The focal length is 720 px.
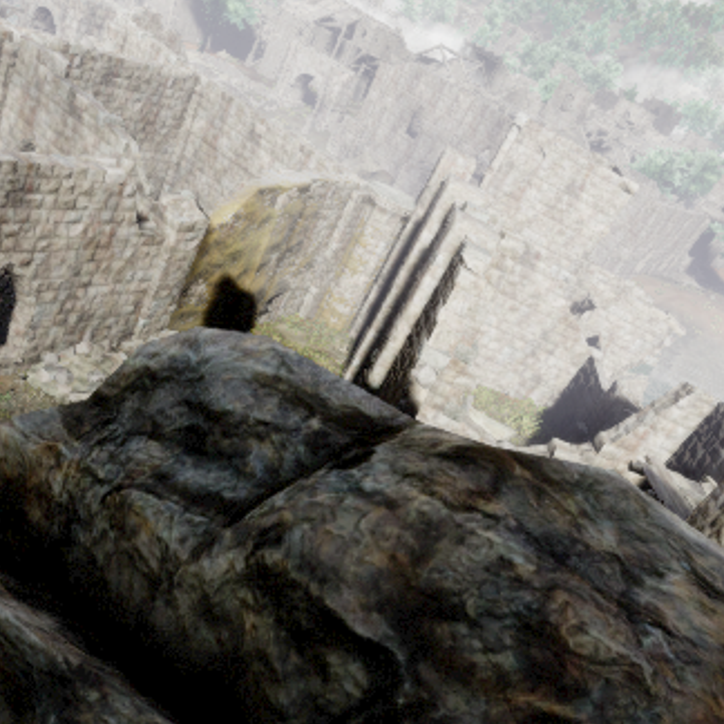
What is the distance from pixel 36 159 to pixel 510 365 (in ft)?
70.9

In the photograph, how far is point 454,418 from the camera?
23087 mm

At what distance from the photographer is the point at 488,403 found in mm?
31467

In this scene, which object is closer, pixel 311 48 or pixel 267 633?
pixel 267 633

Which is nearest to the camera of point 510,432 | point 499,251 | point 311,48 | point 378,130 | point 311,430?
point 311,430

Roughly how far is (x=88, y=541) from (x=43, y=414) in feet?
2.01

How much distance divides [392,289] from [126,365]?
915 inches

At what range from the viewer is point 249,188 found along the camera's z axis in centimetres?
2394

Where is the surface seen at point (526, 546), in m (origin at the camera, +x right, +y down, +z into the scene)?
(0.43, 0.49, 1.90)

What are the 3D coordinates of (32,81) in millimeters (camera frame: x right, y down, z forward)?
(-11353, -9557, 24495)

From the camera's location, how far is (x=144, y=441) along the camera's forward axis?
2.48 metres

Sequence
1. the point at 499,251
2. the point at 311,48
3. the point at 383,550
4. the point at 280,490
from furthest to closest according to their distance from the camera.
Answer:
the point at 311,48, the point at 499,251, the point at 280,490, the point at 383,550

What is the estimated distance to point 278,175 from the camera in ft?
84.0

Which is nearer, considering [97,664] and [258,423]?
[97,664]

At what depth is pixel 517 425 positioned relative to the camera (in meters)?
30.4

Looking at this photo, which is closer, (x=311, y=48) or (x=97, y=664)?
(x=97, y=664)

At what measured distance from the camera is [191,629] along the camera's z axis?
2044 millimetres

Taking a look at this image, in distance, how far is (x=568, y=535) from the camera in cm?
198

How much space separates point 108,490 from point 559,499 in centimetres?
148

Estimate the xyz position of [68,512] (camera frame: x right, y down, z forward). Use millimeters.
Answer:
(-1062, 547, 2466)

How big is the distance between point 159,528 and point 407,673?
0.91 metres

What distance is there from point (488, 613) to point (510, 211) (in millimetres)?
34468

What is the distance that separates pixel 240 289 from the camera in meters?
26.7
